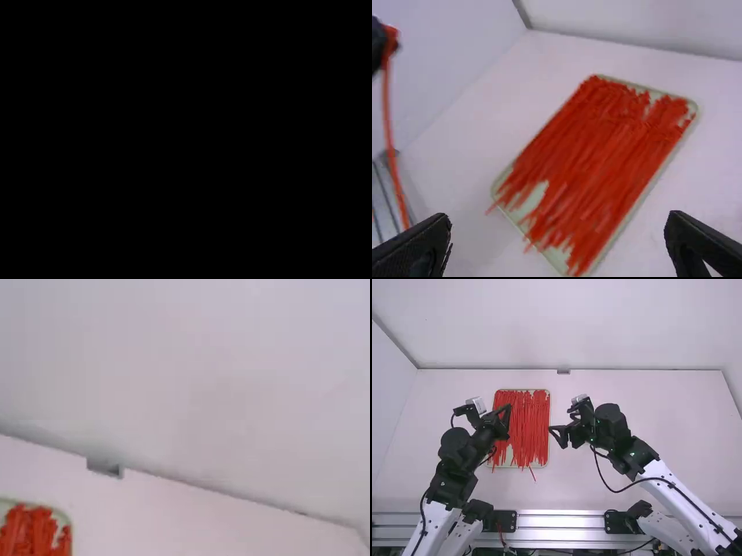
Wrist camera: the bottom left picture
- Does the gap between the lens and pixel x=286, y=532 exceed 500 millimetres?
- Yes
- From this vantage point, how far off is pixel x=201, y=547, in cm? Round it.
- Depth: 60 centimetres.
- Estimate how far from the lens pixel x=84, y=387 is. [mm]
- About 556 millimetres from the camera.
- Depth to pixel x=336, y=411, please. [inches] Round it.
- It's about 28 inches away.
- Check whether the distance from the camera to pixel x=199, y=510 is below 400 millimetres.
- No
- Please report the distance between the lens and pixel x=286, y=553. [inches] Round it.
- 29 inches.
